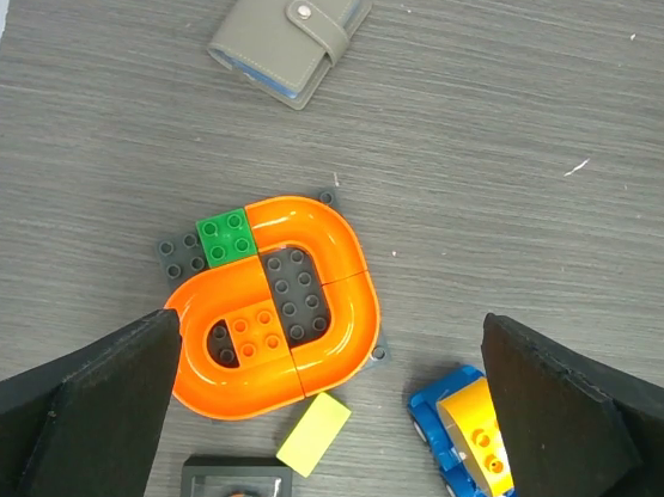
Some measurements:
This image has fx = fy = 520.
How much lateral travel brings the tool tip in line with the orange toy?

left: 0.035 metres

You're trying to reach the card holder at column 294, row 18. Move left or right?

left

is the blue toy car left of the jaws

no

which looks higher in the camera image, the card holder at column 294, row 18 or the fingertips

the card holder at column 294, row 18

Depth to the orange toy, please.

around 0.325 metres

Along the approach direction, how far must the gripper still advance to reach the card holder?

around 0.272 metres

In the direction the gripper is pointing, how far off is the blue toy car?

around 0.061 metres

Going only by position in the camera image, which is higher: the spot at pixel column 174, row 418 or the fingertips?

the fingertips

